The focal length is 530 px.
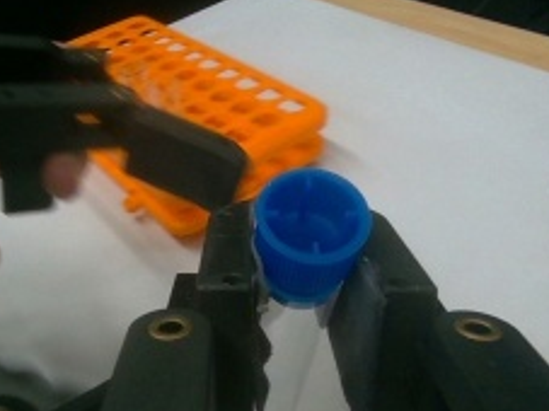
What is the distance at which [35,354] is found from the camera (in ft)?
0.88

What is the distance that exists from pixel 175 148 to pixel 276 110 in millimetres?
181

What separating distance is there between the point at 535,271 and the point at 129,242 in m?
0.23

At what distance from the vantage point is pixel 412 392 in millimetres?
79

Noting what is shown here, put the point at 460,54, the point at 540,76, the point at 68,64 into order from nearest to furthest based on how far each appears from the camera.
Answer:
the point at 68,64, the point at 540,76, the point at 460,54

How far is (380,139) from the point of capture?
386mm

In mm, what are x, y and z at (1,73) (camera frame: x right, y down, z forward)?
(-95, -46, 177)

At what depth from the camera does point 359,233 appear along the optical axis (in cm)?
7.6

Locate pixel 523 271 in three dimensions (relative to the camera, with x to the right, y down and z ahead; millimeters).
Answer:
(132, 36, 287)

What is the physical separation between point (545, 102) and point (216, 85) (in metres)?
0.24

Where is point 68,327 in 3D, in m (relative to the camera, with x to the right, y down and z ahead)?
(-0.113, 0.067, 0.280)

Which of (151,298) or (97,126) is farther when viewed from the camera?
(151,298)

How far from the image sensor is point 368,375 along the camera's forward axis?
79mm

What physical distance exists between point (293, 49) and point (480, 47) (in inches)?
6.87

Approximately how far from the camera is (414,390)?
0.260 ft

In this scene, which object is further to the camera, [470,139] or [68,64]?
[470,139]

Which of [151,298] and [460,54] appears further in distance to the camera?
[460,54]

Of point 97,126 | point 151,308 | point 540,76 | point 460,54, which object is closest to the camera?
point 97,126

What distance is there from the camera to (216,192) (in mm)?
172

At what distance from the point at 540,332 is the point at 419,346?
0.22m

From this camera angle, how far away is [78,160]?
0.17 metres

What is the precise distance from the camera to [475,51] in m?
0.47

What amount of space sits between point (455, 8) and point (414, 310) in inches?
65.14
